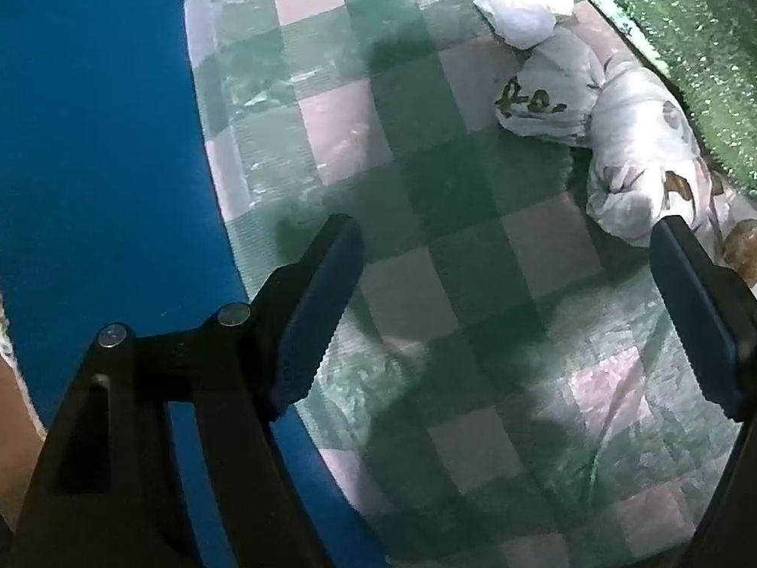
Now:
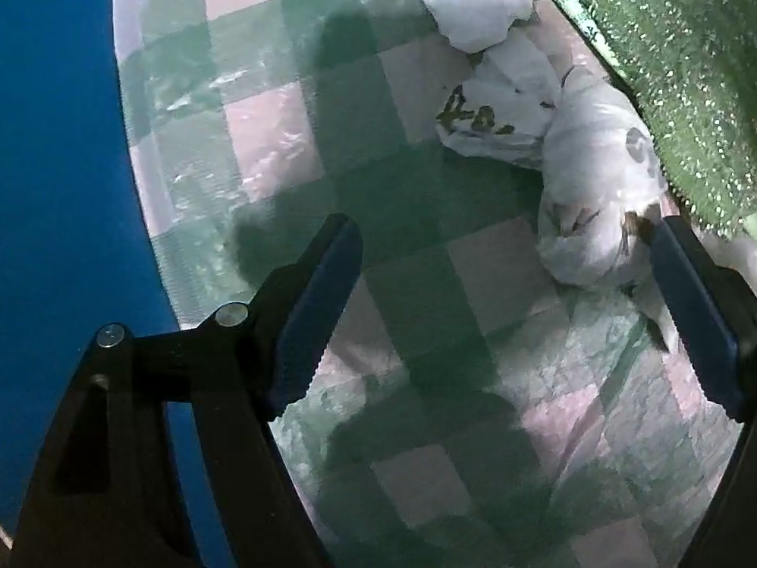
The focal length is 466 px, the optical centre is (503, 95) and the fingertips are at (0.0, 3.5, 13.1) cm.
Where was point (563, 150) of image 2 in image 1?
[609, 122]
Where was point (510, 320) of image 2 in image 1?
[559, 285]
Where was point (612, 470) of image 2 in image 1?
[652, 432]
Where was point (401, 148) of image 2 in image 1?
[461, 134]
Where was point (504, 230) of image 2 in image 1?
[555, 202]
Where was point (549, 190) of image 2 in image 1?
[598, 156]
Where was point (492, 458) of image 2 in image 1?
[542, 420]
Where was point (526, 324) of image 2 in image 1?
[573, 289]
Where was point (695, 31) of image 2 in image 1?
[720, 20]
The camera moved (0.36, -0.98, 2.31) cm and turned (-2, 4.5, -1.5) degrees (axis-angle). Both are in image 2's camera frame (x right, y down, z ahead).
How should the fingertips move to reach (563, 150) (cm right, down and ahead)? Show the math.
In image 1: (609, 122)
Lens distortion: small
With the camera's turn undone = (609, 122) rotated by (2, -4.5, 1.5) degrees = (570, 108)
Parallax in y = 108 − 150 = -42 px
Pixels from centre = 108 − 95 = 13 px
Depth = (focal length × move down − pixels from centre × move ahead) ÷ parallax = (466 × (-0.98) − 13 × 2.31) ÷ (-42) = (-456.68 − 30.03) ÷ (-42) = -486.71 ÷ (-42) = 11.6 cm
Right of the camera = (x − centre x) × depth ÷ focal length = (563 − 503) × 11.6 ÷ 466 = 1.5 cm
Down from the camera = (y − centre y) × depth ÷ focal length = (150 − 95) × 11.6 ÷ 466 = 1.4 cm
From the fingertips = (right, down, depth) − fingertips = (1.5, 1.4, 11.6) − (0.0, 3.5, 13.1) = (1.5, -2.1, -1.5) cm
Is that point where the fingertips would close? no
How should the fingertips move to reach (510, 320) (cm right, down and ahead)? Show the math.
In image 1: (559, 285)
Lens distortion: too large to triangulate
Depth ≈ 14.7 cm
Right of the camera ≈ 0.2 cm
Down from the camera ≈ 7.8 cm
From the fingertips = (right, down, depth) − fingertips = (0.2, 7.8, 14.7) − (0.0, 3.5, 13.1) = (0.2, 4.3, 1.6) cm
Is that point where the fingertips would close? no
